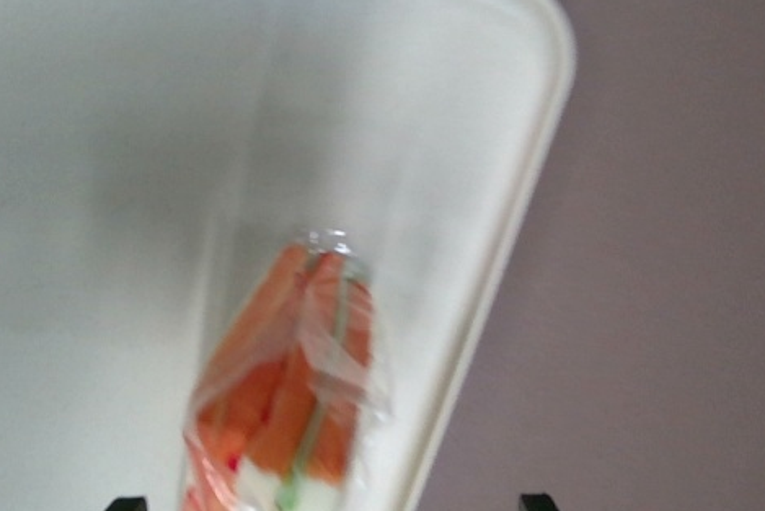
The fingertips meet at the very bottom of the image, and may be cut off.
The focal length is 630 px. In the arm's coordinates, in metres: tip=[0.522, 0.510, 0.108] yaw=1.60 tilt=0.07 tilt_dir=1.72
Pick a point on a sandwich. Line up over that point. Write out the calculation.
Sandwich: pixel (289, 415)
Spot straight below the gripper: (339, 436)
Offset right in the image ~ -0.015 m
Offset up in the image ~ 0.009 m
Image right, in the arm's axes = (cos(yaw), sin(yaw)) = (cos(1.60), sin(1.60)) = (-0.029, 1.000)
Image up, in the arm's axes = (-sin(yaw), cos(yaw)) = (-1.000, -0.029)
Move = offset right * image right + offset up * image up = -0.015 * (-0.029, 1.000) + 0.009 * (-1.000, -0.029) = (-0.009, -0.015) m
New position = tip + move = (0.522, 0.510) + (-0.009, -0.015) = (0.513, 0.495) m
Distance to move = sqrt((-0.009)**2 + (-0.015)**2) = 0.017 m
Lined up to begin with (within 0.02 m)? 0.017 < 0.02, so yes
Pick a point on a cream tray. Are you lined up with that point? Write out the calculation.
Cream tray: pixel (46, 137)
Spot straight below the gripper: (339, 436)
Offset right in the image ~ -0.113 m
Offset up in the image ~ 0.103 m
Image right, in the arm's axes = (cos(yaw), sin(yaw)) = (cos(1.60), sin(1.60)) = (-0.029, 1.000)
Image up, in the arm's axes = (-sin(yaw), cos(yaw)) = (-1.000, -0.029)
Move = offset right * image right + offset up * image up = -0.113 * (-0.029, 1.000) + 0.103 * (-1.000, -0.029) = (-0.100, -0.116) m
New position = tip + move = (0.522, 0.510) + (-0.100, -0.116) = (0.422, 0.394) m
Distance to move = sqrt((-0.100)**2 + (-0.116)**2) = 0.153 m
Lined up (within 0.02 m)? 0.153 >= 0.02, so no
